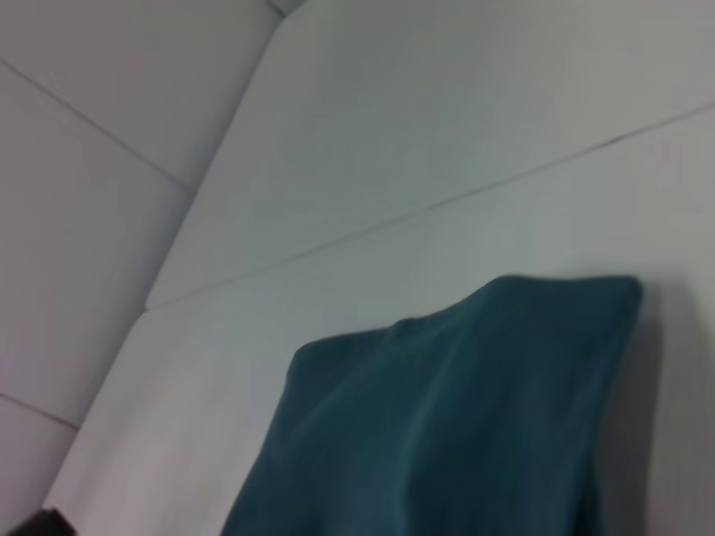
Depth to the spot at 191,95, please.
~108.3 cm
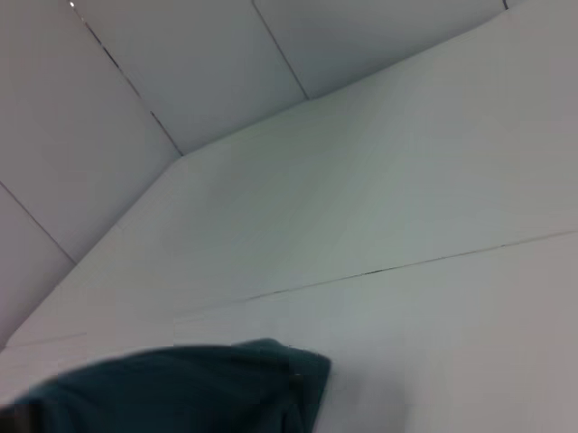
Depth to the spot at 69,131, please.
~111.0 cm
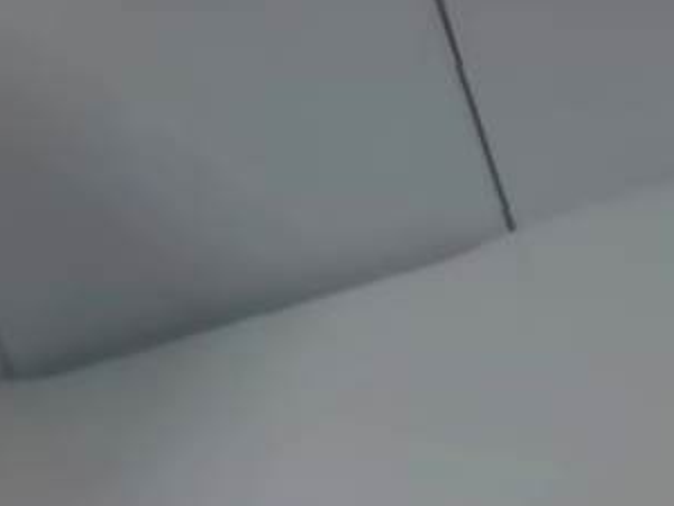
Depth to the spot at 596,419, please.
~61.4 cm
